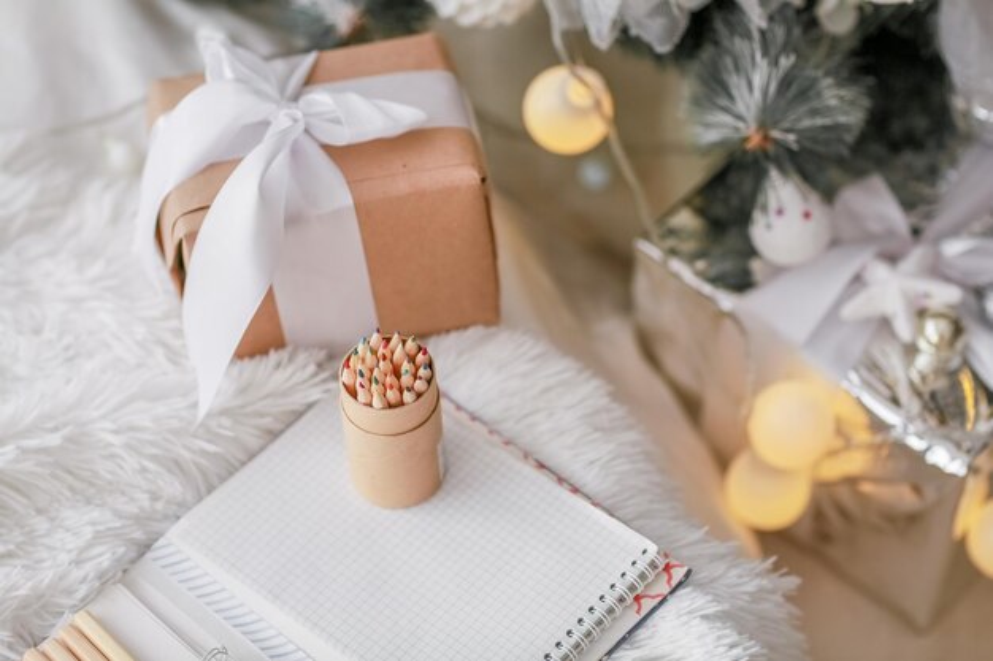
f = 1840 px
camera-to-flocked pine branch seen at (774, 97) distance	116 centimetres
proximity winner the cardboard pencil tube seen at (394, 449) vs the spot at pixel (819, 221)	the cardboard pencil tube seen at (394, 449)
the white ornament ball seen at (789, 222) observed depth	122 centimetres
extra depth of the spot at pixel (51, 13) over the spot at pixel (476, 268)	20 centimetres
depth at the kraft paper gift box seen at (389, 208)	111 centimetres
